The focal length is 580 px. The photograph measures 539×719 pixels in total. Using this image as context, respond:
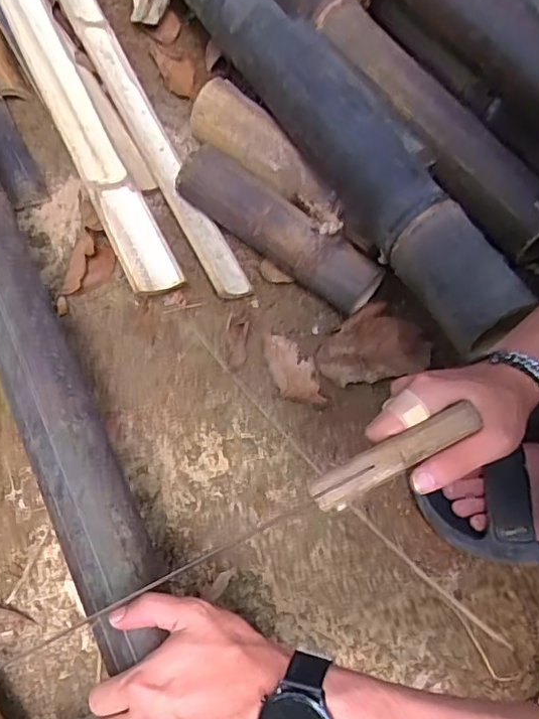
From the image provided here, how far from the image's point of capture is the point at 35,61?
0.687 metres

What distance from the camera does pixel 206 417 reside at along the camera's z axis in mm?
574

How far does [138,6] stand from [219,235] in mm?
328

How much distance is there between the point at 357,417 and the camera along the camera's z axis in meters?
0.613

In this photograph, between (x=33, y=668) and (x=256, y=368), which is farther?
(x=256, y=368)

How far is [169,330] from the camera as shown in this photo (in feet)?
2.017

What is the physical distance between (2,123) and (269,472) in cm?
49.5

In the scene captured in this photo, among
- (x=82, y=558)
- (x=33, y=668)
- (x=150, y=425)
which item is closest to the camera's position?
(x=82, y=558)

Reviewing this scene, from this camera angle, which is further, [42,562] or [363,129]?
[363,129]

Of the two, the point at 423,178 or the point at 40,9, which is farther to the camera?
the point at 40,9

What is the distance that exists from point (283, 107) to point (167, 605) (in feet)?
1.605

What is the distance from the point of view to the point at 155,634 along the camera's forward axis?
1.120 feet

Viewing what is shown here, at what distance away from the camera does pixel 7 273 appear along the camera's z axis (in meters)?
0.462

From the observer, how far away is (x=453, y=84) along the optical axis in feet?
2.403

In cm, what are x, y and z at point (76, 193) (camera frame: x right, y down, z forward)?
(-21.7, -18.0, 66.1)

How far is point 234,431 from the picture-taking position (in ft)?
1.870

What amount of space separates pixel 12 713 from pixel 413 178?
0.583 meters

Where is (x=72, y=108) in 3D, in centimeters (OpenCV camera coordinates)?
(-22.2, -27.3, 67.4)

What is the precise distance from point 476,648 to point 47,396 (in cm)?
42.7

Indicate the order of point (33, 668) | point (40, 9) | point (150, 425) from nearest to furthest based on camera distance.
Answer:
point (33, 668)
point (150, 425)
point (40, 9)

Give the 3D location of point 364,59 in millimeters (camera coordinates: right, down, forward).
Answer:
(98, -317, 704)

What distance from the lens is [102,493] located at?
1.273 ft

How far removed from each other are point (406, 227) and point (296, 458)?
0.231 metres
